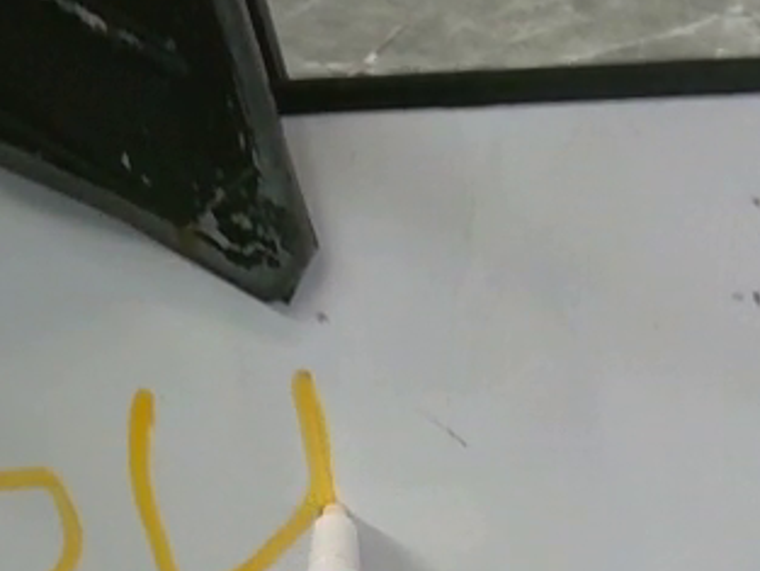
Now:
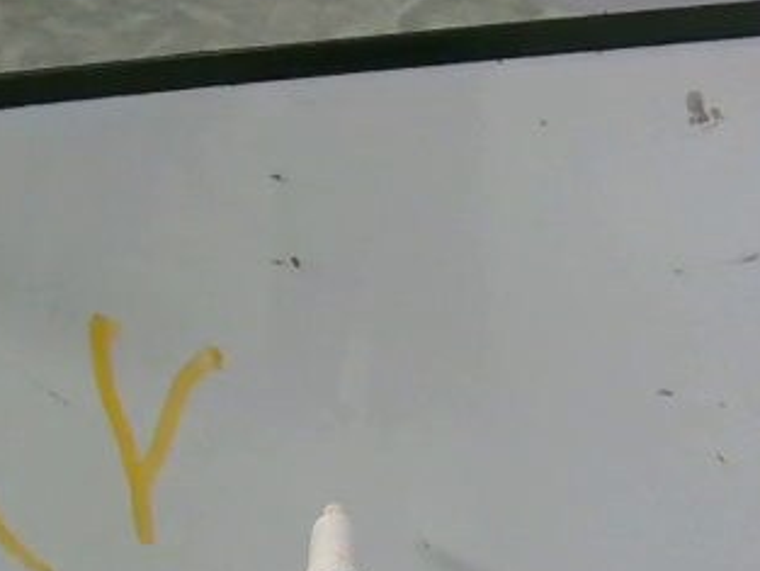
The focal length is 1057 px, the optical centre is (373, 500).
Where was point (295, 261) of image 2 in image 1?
[755, 296]
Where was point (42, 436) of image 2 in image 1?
[433, 480]
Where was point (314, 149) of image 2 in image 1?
out of view
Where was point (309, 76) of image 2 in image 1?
out of view
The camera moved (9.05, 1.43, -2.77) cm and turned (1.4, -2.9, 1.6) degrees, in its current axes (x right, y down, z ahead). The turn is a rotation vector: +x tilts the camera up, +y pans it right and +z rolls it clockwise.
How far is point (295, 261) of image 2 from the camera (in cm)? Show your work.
Same point in image 1: (755, 296)
Lens distortion: small
Corrected for the turn = (755, 296) rotated by (-1.4, 2.9, -1.6) degrees = (809, 307)
Disparity in x = 809 - 295 = 514 px
Pixels from centre = 809 - 373 = 436 px
Depth = (focal length * move right - pixels from centre * move ahead) / disparity = (1057 * 9.05 - 436 * (-2.77)) / 514 = (9565.85 - (-1207.72)) / 514 = 10773.57 / 514 = 21.0 cm
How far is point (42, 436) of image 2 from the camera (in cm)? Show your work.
Same point in image 1: (433, 480)
Lens distortion: small
Corrected for the turn = (433, 480) rotated by (-1.4, 2.9, -1.6) degrees = (487, 503)
Disparity in x = 487 - 42 = 445 px
Pixels from centre = 487 - 373 = 114 px
Depth = (focal length * move right - pixels from centre * move ahead) / disparity = (1057 * 9.05 - 114 * (-2.77)) / 445 = (9565.85 - (-315.78)) / 445 = 9881.63 / 445 = 22.2 cm
